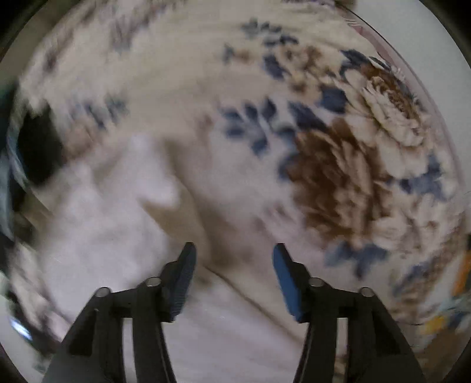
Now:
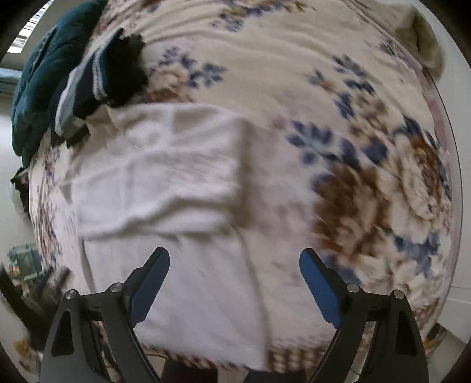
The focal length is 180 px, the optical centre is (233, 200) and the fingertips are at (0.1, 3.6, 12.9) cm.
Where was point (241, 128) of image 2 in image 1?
[163, 149]
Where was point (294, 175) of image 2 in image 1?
[253, 173]
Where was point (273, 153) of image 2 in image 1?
[215, 159]
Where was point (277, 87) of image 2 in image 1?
[188, 83]
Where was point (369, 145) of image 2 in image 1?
[322, 96]
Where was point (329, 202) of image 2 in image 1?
[311, 184]
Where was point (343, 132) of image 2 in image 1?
[286, 95]
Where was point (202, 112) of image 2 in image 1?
[117, 153]
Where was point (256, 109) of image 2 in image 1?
[173, 118]
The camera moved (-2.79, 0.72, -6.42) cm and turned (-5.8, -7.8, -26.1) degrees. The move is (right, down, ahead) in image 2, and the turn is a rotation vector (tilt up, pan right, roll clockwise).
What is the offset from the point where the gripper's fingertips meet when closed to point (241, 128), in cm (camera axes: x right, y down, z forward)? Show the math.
In image 1: (163, 149)
Lens distortion: too large to triangulate
Depth ≈ 25.4 cm
Right of the camera ≈ 1.2 cm
Down from the camera ≈ -10.9 cm
From the fingertips = (right, down, depth) − fingertips = (1.2, -10.9, 25.4) − (0.1, 3.6, 12.9) = (1.1, -14.5, 12.5) cm
Between the fingers? no
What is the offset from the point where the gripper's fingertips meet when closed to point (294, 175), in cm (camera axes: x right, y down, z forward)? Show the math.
In image 1: (253, 173)
Lens distortion: small
Without the rotation = (253, 173) rotated by (5.8, 7.8, 26.1) degrees = (293, 171)
Shift in y = 171 − 175 = -4 px, too small to triangulate
Depth ≈ 24.2 cm
Right of the camera ≈ 8.7 cm
Down from the camera ≈ -3.6 cm
From the fingertips = (right, down, depth) − fingertips = (8.7, -3.6, 24.2) − (0.1, 3.6, 12.9) = (8.6, -7.2, 11.3) cm
Between the fingers? no
